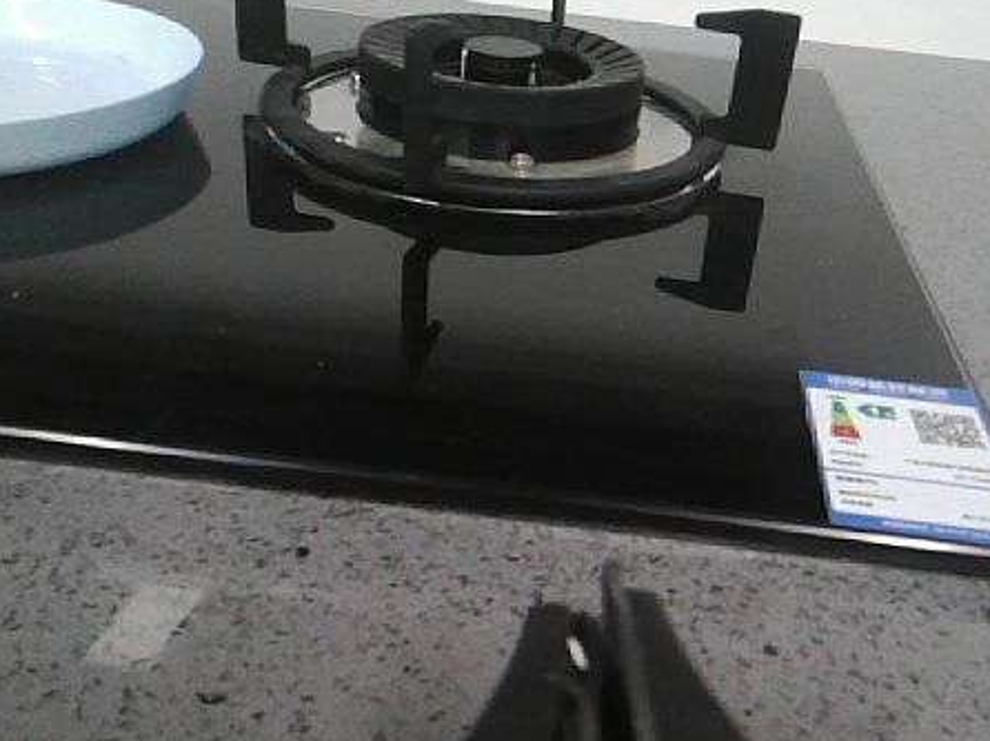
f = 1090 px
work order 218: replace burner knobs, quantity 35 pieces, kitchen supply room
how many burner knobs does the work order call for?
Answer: it calls for 35 pieces.
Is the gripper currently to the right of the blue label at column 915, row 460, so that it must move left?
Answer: No
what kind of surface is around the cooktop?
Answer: it's a grey speckled countertop.
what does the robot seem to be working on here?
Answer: handling cookware at a stove
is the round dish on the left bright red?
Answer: no, it's light blue.
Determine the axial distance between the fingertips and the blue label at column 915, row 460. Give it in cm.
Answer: 13.5 cm
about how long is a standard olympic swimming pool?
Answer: 50 meters
